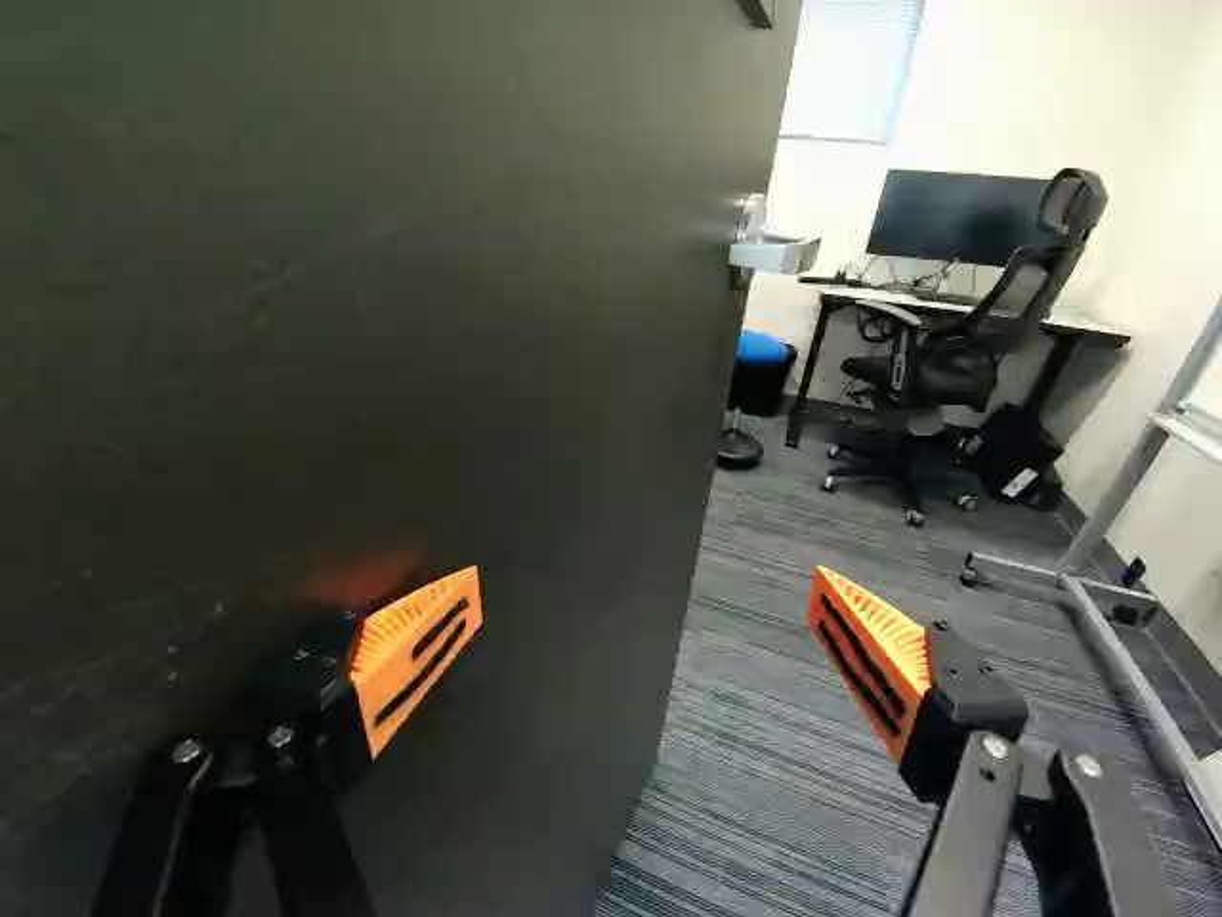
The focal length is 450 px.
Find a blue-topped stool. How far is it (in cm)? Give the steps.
Pixel: (766, 358)
Opposite edges: (745, 467), (769, 337)
Apparent span = √((769 - 745)² + (467 - 337)²) = 132 px
Physical span ≈ 59.2 cm
Distance = focal length · physical span / apparent span = 450 · 59.2 / 132 = 201.8 cm
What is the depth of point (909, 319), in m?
1.605
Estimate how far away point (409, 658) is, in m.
0.145
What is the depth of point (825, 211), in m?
2.362
